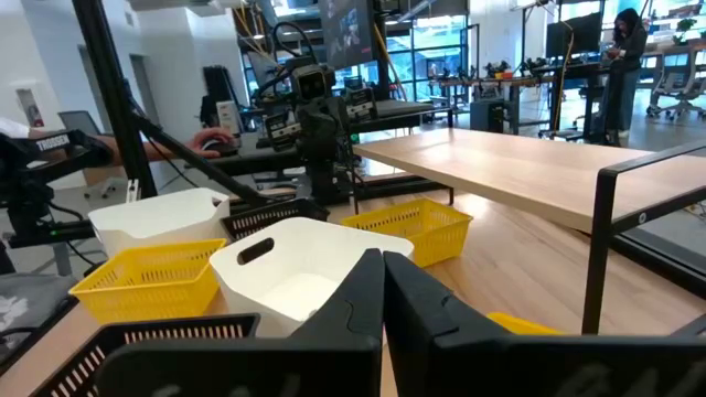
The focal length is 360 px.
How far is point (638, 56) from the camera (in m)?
2.958
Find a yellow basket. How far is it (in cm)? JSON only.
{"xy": [138, 293], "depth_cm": 39.3}
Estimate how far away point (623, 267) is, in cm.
43.7
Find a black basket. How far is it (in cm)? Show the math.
Location: (248, 222)
Endpoints: (225, 229), (321, 207)
Span in the image = √((321 - 225)² + (229 - 207)²) = 98 px
Real span ≈ 16.6 cm
Depth = focal length × real span / span in the image = 360 × 16.6 / 98 = 61.0 cm
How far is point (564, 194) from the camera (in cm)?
28.6
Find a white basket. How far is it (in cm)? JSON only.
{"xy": [172, 218], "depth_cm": 57.8}
